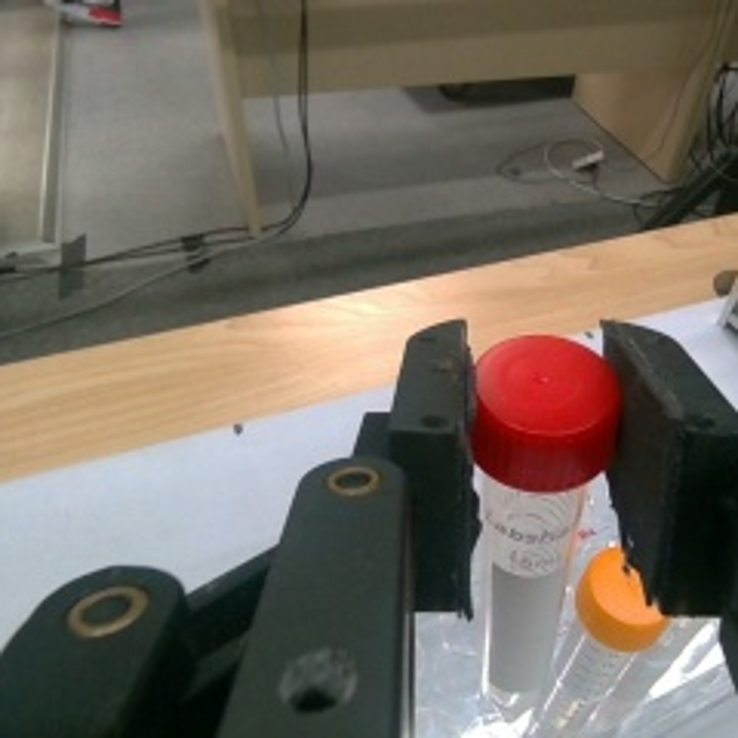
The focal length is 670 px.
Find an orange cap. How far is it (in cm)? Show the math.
Position in the image: (622, 622)
Edge pixels: (589, 566), (642, 649)
Apparent span = sqrt((642 - 589)**2 + (649 - 566)**2) = 98 px
Real span ~ 2.1 cm
Distance = focal length * real span / apparent span = 670 * 2.1 / 98 = 14.4 cm
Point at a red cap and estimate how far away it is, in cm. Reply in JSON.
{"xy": [545, 382], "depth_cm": 10.1}
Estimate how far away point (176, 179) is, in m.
1.790
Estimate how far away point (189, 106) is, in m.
2.113
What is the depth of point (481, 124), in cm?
214.4
